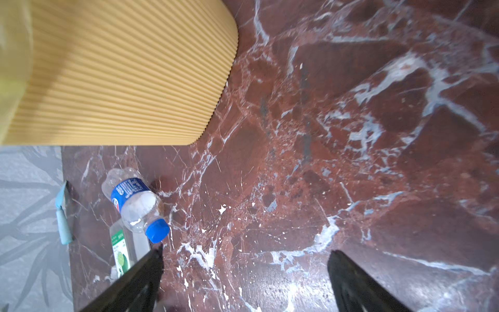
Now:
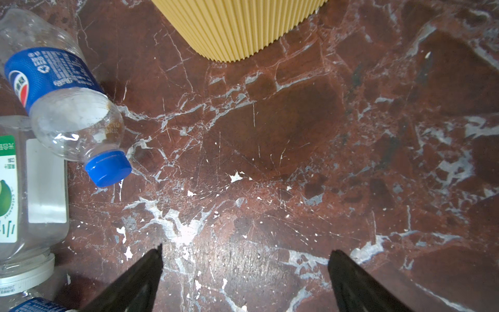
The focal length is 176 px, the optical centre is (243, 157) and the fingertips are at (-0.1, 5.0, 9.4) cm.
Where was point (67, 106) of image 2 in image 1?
[133, 205]
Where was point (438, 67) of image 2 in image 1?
[312, 69]
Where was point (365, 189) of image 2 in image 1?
[302, 183]
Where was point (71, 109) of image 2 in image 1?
[134, 206]
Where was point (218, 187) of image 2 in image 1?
[215, 220]
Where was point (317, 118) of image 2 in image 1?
[252, 147]
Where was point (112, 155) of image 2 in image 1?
[156, 222]
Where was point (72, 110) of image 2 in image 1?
[135, 206]
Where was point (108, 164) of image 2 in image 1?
[154, 227]
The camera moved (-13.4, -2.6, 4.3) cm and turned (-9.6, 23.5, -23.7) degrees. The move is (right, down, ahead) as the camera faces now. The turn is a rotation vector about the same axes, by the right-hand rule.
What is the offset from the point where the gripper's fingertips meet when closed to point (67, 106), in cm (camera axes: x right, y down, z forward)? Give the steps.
In image 1: (133, 205)
Lens distortion: small
Corrected for the turn = (133, 205) rotated by (9.6, -23.5, 23.7) degrees = (-19, 100)
Shift in x = -19 - 67 = -86 px
Pixels from centre = -19 - 243 = -262 px
Depth = (focal length × move right - pixels from centre × move ahead) / shift = (176 × (-13.4) - (-262) × 4.3) / (-86) = (-2358.4 - (-1126.6)) / (-86) = -1231.8 / (-86) = 14.3 cm
Right of the camera ≈ -14.3 cm
Down from the camera ≈ -3.9 cm
From the fingertips = (right, down, depth) - fingertips = (-14.3, -3.9, 14.3) - (-0.1, 5.0, 9.4) = (-14.2, -8.9, 4.9) cm
If I closed now, would that point be between the fingertips? no
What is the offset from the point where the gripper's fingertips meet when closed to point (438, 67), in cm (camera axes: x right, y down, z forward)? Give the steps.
In image 1: (312, 69)
Lens distortion: small
Corrected for the turn = (312, 69) rotated by (9.6, -23.5, 23.7) degrees = (275, 63)
Shift in x = 275 - 438 = -163 px
Pixels from centre = 275 - 243 = 32 px
Depth = (focal length × move right - pixels from centre × move ahead) / shift = (176 × (-13.4) - 32 × 4.3) / (-163) = (-2358.4 - 137.6) / (-163) = -2496 / (-163) = 15.3 cm
Right of the camera ≈ 17.0 cm
Down from the camera ≈ -7.3 cm
From the fingertips = (right, down, depth) - fingertips = (17.0, -7.3, 15.3) - (-0.1, 5.0, 9.4) = (17.1, -12.3, 5.9) cm
If I closed now, would that point be between the fingertips? no
